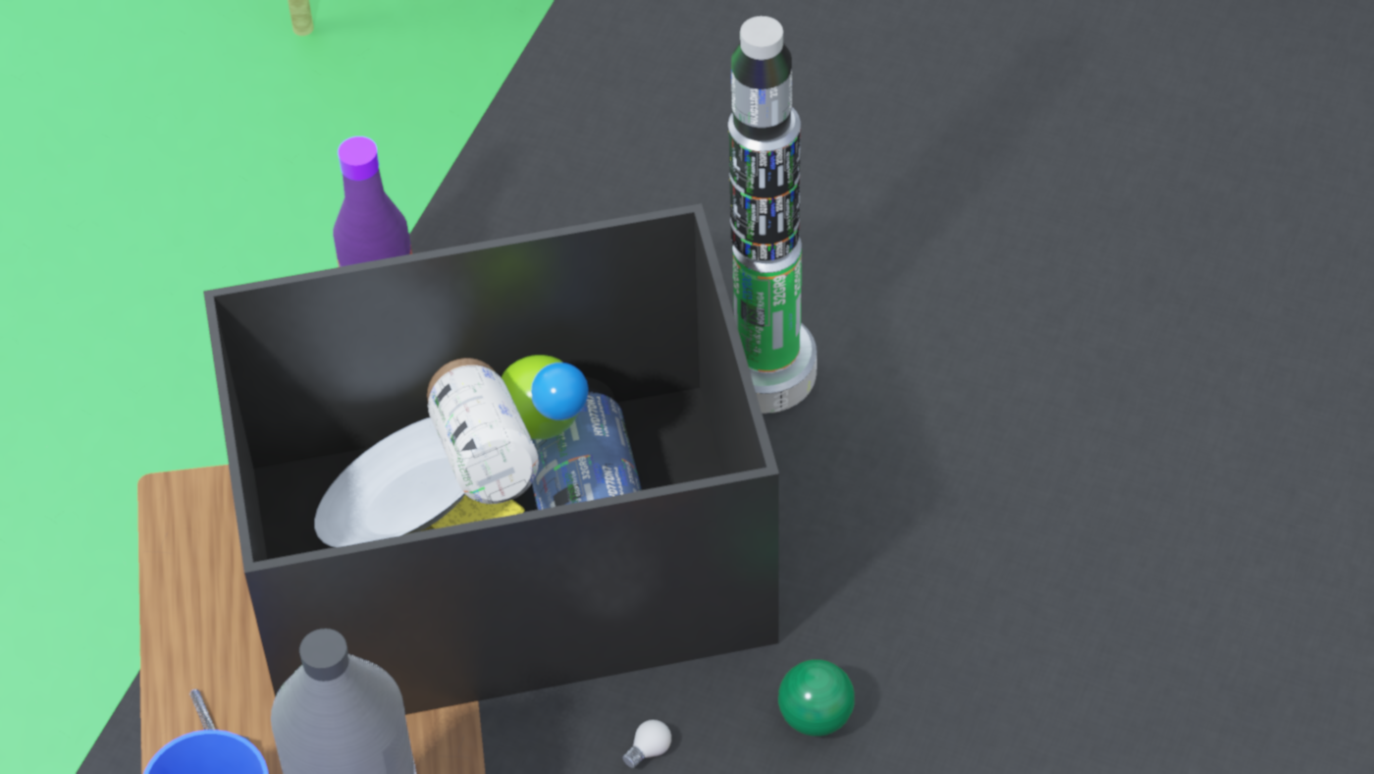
Question: How far away from the viewer does the jar at pixel x=481, y=432 sit? Round it.
Answer: approximately 2.1m

Question: Quick one: depth of the point at x=641, y=307? Round it.
Answer: approximately 2.3m

Question: I'd like to know the distance between the point at x=395, y=599 and the ball at pixel x=559, y=391. Round it.
Answer: approximately 0.2m

Question: Based on this photo, what's the distance between the point at x=292, y=414 and the bottle at pixel x=762, y=81? Round it.
Answer: approximately 0.5m

